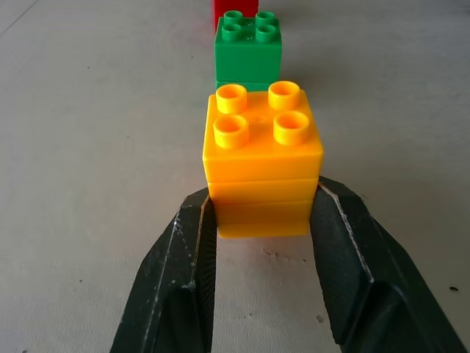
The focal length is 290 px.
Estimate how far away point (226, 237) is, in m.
0.104
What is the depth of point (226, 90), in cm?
9.2
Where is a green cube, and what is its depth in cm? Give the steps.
Position in the image: (248, 44)
Edge pixels: (214, 50), (281, 51)
Size in pixels = √((281 − 214)² + (51 − 50)²) = 67 px
Physical size ≈ 3.2 cm
Distance from the camera = focal length × physical size / size in pixels = 290 × 3.2 / 67 = 13.9 cm
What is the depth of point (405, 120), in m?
0.150
